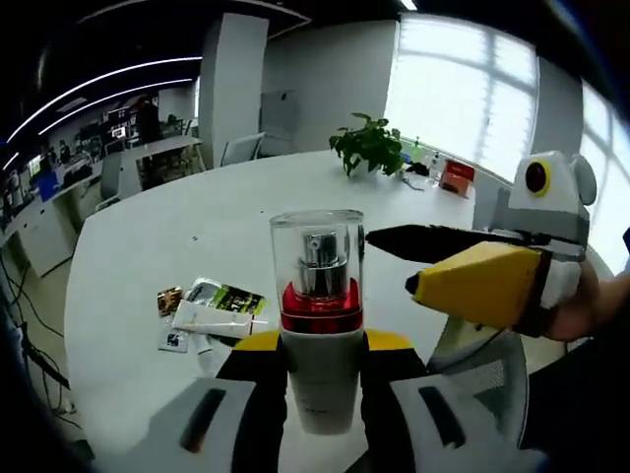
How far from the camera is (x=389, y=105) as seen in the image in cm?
206.3

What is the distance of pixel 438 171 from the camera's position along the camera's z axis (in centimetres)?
141.9

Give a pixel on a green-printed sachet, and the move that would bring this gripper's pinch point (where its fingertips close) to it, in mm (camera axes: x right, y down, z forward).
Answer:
(228, 296), offset (-174, 66, 241)

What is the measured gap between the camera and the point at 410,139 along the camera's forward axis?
2089 millimetres

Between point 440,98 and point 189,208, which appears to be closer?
point 189,208

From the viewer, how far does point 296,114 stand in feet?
9.442

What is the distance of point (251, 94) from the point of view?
2334 millimetres

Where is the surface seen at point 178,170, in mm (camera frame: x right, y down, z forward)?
(-2536, -1169, 2983)

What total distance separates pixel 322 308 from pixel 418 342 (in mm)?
348

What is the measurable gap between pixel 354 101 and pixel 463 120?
4.518 feet

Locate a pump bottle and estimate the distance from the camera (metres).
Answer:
(317,285), 0.078 metres

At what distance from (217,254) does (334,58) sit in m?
3.035

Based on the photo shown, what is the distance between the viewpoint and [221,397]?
48mm

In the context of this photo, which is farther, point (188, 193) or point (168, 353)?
point (188, 193)

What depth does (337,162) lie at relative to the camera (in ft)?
4.235

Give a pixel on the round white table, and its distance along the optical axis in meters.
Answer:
(148, 246), 0.440 meters

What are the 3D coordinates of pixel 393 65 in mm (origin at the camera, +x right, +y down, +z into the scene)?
(874, -2027, 1739)

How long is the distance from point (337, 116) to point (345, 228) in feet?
9.645

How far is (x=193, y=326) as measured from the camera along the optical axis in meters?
0.282

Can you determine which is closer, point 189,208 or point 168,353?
point 168,353

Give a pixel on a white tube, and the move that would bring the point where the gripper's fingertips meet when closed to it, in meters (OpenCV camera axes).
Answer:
(212, 316), offset (-0.180, 0.086, 0.176)
